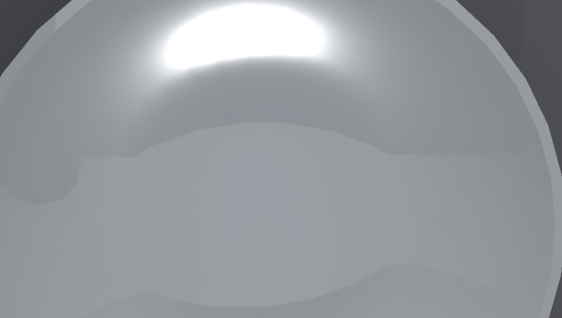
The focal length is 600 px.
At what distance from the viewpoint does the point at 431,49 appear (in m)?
0.169

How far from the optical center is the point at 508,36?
192mm

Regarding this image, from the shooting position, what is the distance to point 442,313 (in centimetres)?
19.5

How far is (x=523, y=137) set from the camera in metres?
0.169

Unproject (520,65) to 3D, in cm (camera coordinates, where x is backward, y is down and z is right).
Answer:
(-19.4, -3.0, 7.7)

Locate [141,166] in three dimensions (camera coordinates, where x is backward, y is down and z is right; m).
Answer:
(-0.188, 0.002, -0.044)

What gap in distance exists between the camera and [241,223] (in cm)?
19.5

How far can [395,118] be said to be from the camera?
187mm

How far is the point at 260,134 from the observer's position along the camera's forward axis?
0.189 meters

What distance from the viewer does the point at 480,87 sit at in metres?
0.169
